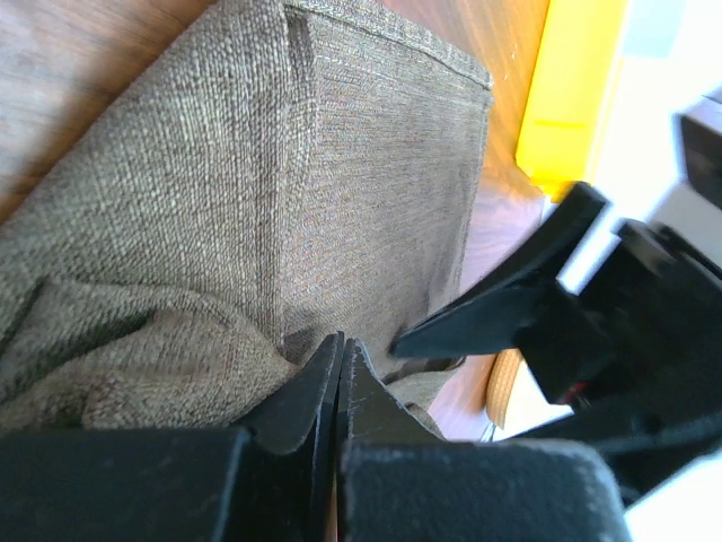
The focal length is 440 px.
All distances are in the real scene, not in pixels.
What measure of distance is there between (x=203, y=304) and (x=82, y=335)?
0.079ft

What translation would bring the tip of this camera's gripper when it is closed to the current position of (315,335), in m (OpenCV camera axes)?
(-0.010, -0.003, 0.006)

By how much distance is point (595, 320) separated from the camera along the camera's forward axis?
20.1 cm

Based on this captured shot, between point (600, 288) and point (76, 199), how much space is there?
20.9 centimetres

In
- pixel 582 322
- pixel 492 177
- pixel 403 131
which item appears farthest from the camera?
pixel 492 177

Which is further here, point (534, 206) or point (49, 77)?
point (534, 206)

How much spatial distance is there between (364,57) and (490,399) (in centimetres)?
56.0

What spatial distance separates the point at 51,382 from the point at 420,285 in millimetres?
191

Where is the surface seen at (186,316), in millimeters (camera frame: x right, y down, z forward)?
(-36, 8, 88)

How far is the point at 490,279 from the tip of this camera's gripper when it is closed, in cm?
9.8

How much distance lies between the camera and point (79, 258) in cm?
7.3

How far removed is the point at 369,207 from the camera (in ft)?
0.55

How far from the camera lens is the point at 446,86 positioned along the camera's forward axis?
8.06 inches

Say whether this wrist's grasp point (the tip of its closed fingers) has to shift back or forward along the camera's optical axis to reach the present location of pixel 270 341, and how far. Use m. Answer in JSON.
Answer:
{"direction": "back", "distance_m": 0.026}

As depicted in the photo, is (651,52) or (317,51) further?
(651,52)

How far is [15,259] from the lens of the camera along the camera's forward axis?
6.6cm

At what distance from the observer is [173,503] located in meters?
0.03

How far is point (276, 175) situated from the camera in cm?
10.7

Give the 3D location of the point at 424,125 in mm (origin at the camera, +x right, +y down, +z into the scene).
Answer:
(25, -66, 196)

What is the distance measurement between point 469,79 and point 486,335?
0.445 feet

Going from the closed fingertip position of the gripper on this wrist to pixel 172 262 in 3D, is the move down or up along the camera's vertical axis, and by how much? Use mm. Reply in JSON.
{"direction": "up", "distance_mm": 27}

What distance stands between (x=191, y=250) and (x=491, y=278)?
6.18 inches

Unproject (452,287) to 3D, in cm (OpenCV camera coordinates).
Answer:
(5.8, 0.9, 30.1)

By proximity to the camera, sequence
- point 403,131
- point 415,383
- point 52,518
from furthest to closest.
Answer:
point 415,383 → point 403,131 → point 52,518

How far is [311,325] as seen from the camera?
150 millimetres

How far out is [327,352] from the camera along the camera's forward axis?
124 mm
